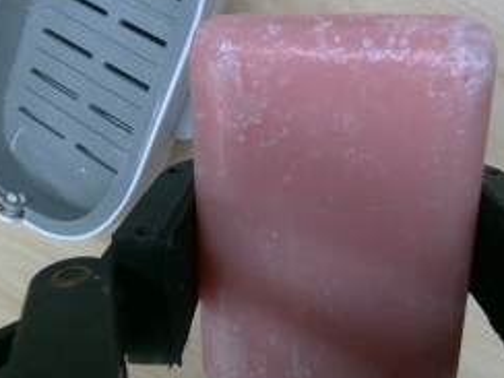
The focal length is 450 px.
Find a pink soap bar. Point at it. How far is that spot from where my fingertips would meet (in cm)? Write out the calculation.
Where the fingertips would meet: pixel (326, 189), depth ≈ 11.2 cm
Pink soap bar: pixel (343, 100), depth ≈ 7.3 cm
Forward = object depth − fingertip depth = 7.3 − 11.2 = -3.9 cm
Right of the fingertips ≈ 0.0 cm
Down from the fingertips ≈ -1.7 cm
Straight-line distance = √(forward² + right² + down²) = √((-3.9)² + 0.0² + (-1.7)²) = 4.3 cm
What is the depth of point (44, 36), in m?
0.171
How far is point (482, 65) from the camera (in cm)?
7.1
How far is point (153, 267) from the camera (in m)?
0.070
